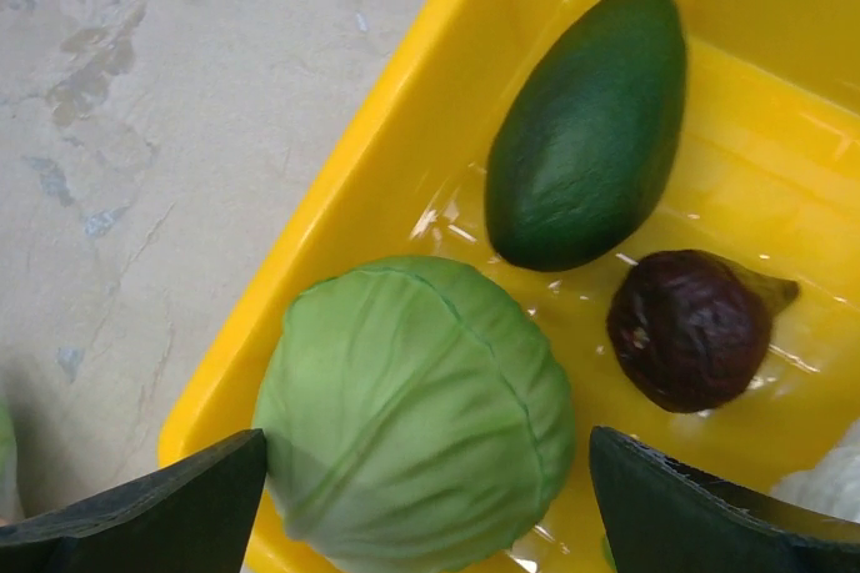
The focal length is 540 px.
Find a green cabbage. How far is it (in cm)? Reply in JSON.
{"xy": [415, 402], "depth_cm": 12.4}
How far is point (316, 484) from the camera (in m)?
0.13
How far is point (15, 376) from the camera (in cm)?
27.3
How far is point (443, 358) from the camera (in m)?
0.13
